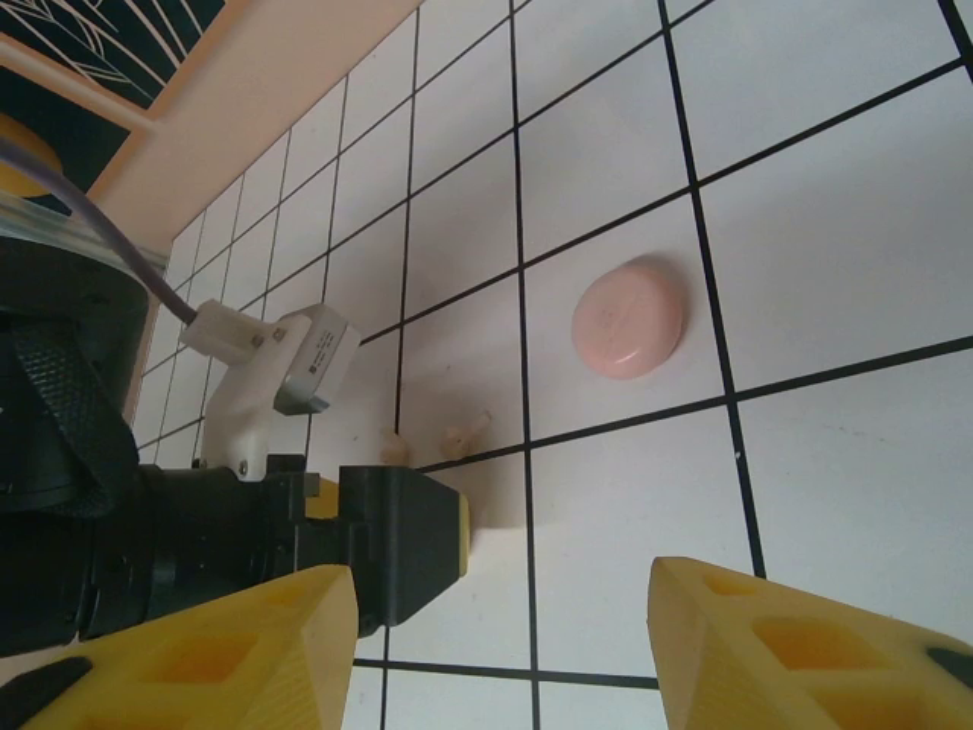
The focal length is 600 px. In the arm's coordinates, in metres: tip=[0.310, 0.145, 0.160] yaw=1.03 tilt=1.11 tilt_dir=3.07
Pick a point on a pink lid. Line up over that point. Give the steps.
Pink lid: pixel (627, 327)
Where the gripper would land: (810, 625)
Offset right in the picture ≈ -0.037 m
Offset up in the picture ≈ 0.116 m
Picture right, in the arm's axes = (cos(yaw), sin(yaw)) = (cos(1.03), sin(1.03)) = (0.515, 0.857)
Picture up, in the arm's axes = (-sin(yaw), cos(yaw)) = (-0.857, 0.515)
Move = offset right × picture right + offset up × picture up = -0.037 × (0.515, 0.857) + 0.116 × (-0.857, 0.515) = (-0.118, 0.028) m
Goal = tip + move = (0.310, 0.145) + (-0.118, 0.028) = (0.192, 0.173) m
Distance to move = √((-0.118)² + 0.028²) = 0.121 m
Lined up before the move (within 0.02 m)? 0.121 ≥ 0.02, so no
